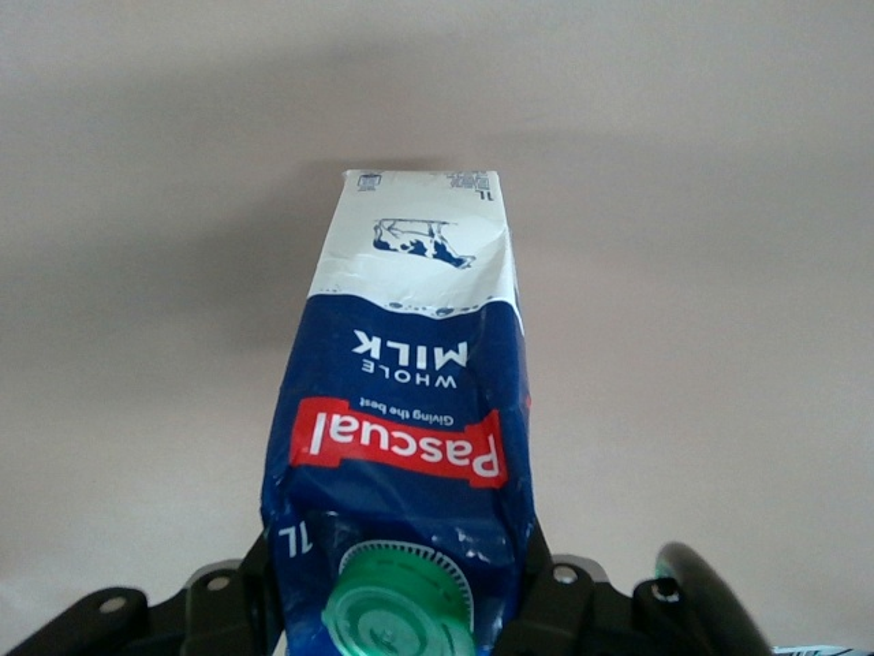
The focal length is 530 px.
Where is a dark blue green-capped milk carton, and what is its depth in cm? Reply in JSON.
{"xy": [399, 504], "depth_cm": 11.6}
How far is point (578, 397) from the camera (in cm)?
46.4
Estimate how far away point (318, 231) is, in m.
0.37
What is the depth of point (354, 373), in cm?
14.6
